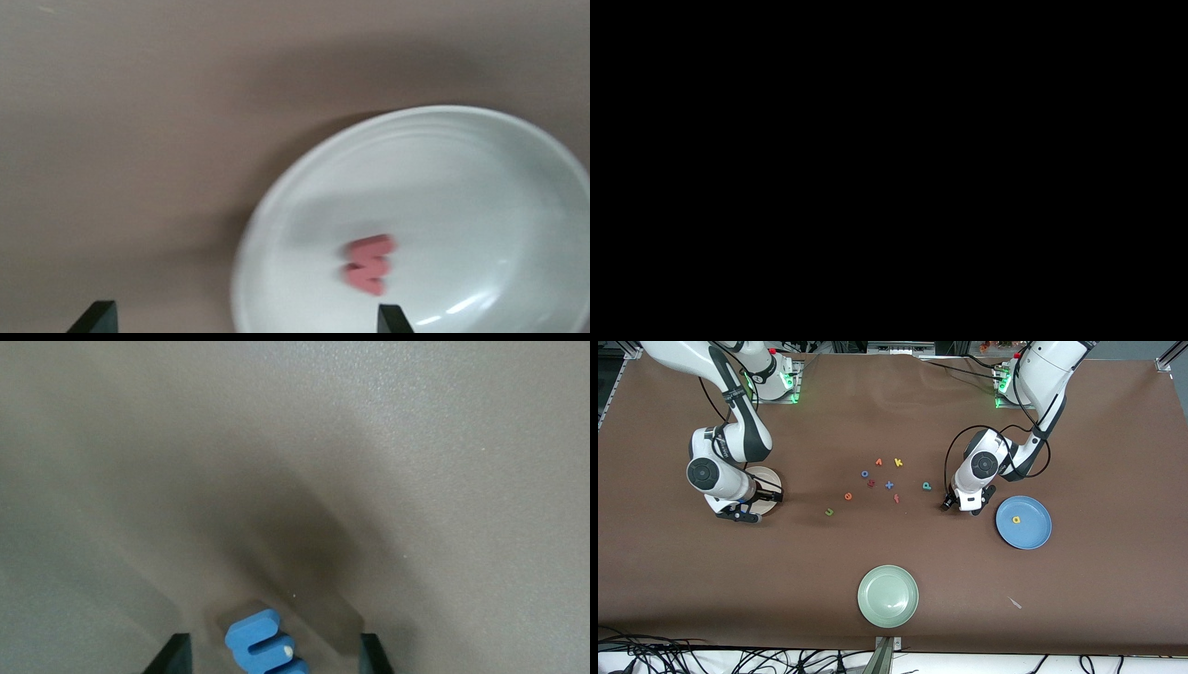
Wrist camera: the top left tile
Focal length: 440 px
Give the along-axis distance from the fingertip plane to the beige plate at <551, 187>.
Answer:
Roughly 69 millimetres ahead of the tips.
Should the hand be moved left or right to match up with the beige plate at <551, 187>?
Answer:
Should be right.
